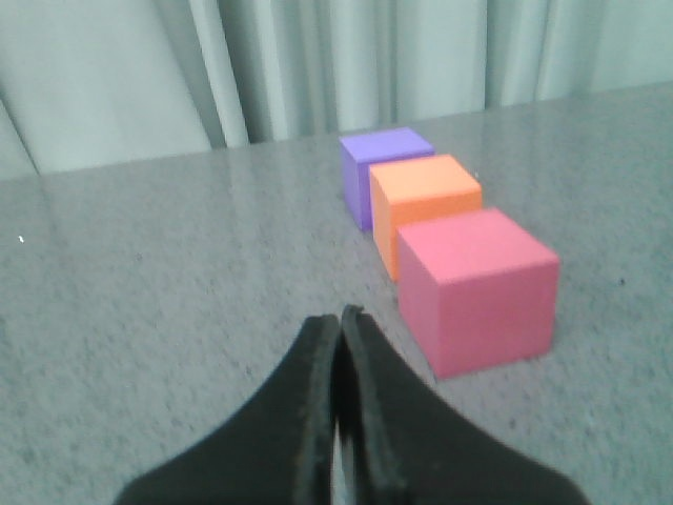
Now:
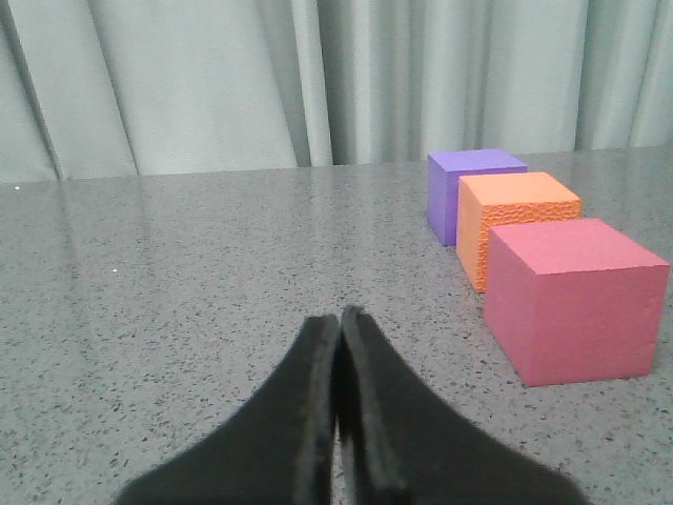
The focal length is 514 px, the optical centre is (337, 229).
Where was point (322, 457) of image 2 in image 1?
on the gripper
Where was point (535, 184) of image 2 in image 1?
[440, 172]
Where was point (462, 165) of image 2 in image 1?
[371, 152]
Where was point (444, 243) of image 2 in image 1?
[361, 229]
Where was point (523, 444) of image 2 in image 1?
hidden
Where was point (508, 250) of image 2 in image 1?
[413, 253]
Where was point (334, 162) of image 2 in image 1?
[250, 140]
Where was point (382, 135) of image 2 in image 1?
[296, 108]
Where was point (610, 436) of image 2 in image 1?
[513, 422]
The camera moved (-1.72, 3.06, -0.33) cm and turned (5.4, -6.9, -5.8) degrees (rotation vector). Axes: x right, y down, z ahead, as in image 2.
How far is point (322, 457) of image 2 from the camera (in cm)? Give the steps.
In image 1: it moves with the camera, so can't triangulate
Estimated depth: about 7.3 cm
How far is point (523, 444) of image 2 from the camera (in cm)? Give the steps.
In image 1: hidden, so can't triangulate
Estimated depth: about 21.0 cm
